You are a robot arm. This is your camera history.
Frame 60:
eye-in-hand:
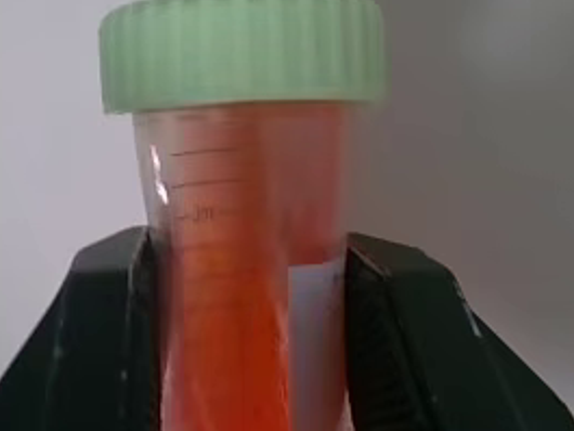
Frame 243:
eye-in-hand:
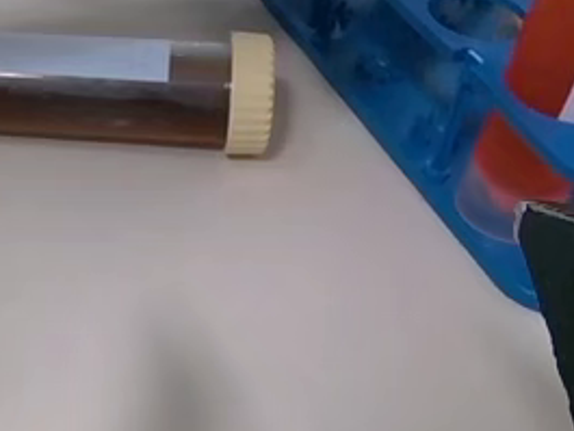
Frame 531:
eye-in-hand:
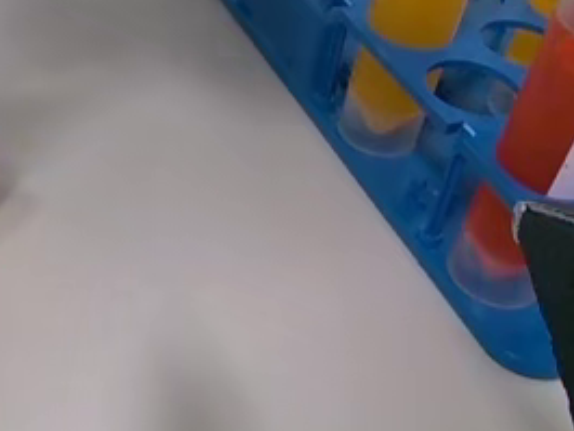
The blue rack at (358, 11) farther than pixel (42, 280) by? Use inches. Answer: 2.1 inches
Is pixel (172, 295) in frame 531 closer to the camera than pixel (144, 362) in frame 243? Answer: Nope
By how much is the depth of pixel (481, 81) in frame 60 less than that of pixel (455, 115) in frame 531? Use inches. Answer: 4.2 inches
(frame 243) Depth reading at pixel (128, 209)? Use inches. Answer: 8.6 inches
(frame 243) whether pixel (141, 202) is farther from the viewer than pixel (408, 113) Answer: Nope
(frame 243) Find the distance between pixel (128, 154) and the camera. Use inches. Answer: 9.2 inches
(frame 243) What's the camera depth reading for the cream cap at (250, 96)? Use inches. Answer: 9.0 inches
